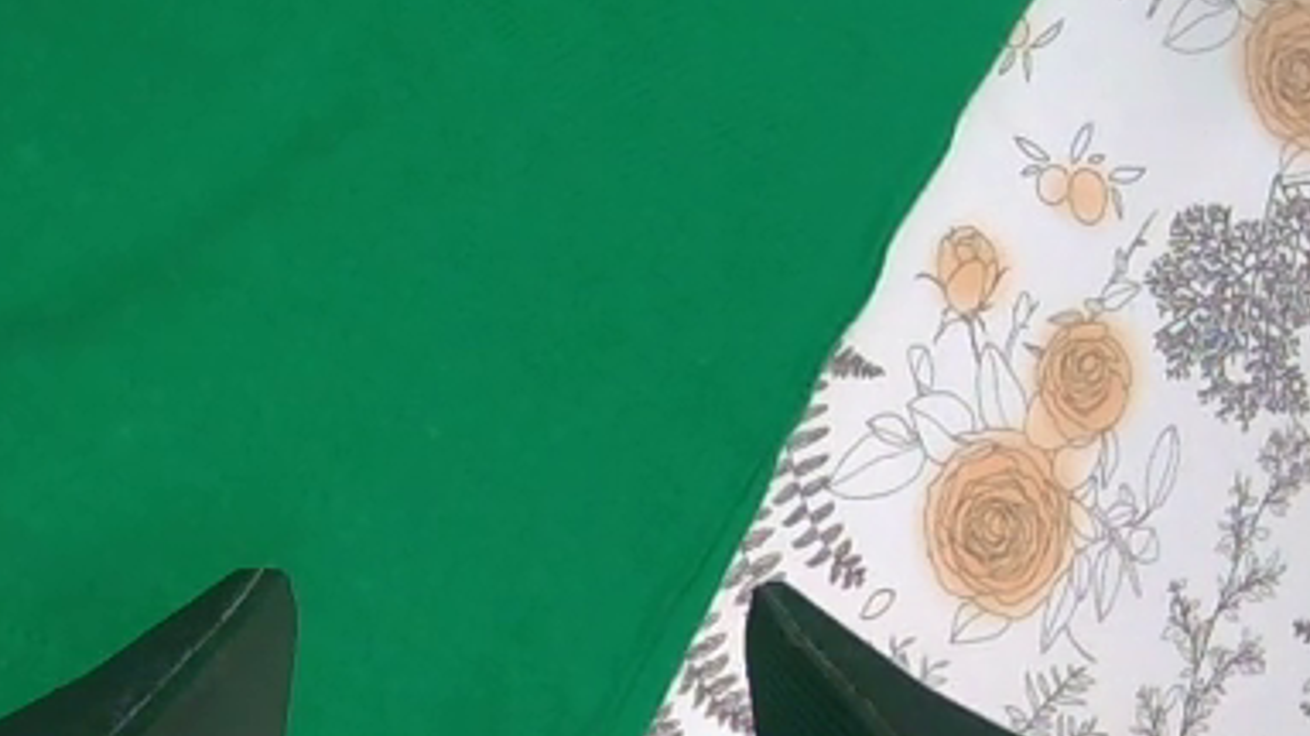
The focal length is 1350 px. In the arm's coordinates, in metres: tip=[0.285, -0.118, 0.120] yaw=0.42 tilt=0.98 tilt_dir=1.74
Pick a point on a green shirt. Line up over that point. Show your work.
Green shirt: pixel (118, 107)
Spot straight below the gripper: (326, 571)
Gap right in the picture ~ -0.038 m
Gap up in the picture ~ 0.083 m
Picture right, in the arm's axes = (cos(yaw), sin(yaw)) = (cos(0.42), sin(0.42)) = (0.913, 0.408)
Picture up, in the arm's axes = (-sin(yaw), cos(yaw)) = (-0.408, 0.913)
Move = gap right * picture right + gap up * picture up = -0.038 * (0.913, 0.408) + 0.083 * (-0.408, 0.913) = (-0.069, 0.060) m
New position = tip + move = (0.285, -0.118) + (-0.069, 0.060) = (0.216, -0.058) m
Length of the move = sqrt((-0.069)**2 + 0.060**2) = 0.091 m
Lined up before moving (within 0.02 m)? 0.091 >= 0.02, so no
